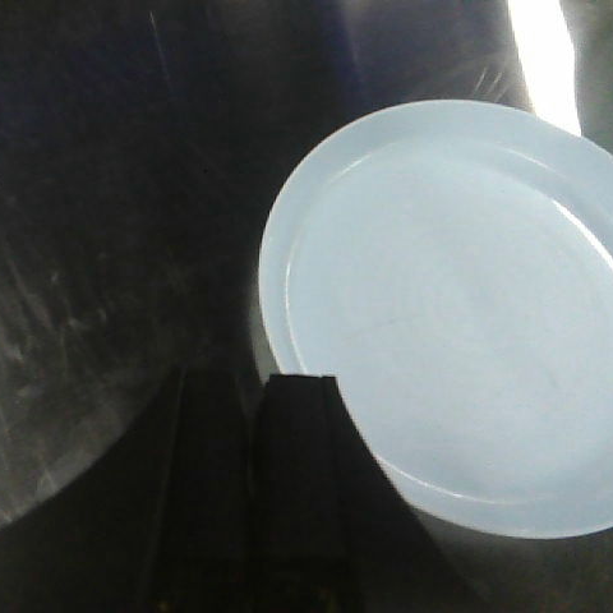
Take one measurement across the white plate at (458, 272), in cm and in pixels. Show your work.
True span ≈ 18.2 cm
Opposite edges: (458, 101), (458, 522)
Span in the image = 522 − 101 = 421 px
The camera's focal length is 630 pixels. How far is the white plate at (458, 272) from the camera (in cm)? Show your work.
Depth = focal length × true span / span in the image = 630 × 18.2 / 421 = 27.2 cm
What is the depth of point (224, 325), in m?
0.253
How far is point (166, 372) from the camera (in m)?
0.245
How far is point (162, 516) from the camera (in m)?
0.074
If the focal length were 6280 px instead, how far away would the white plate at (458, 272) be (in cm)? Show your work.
Depth = focal length × true span / span in the image = 6280 × 18.2 / 421 = 271.5 cm
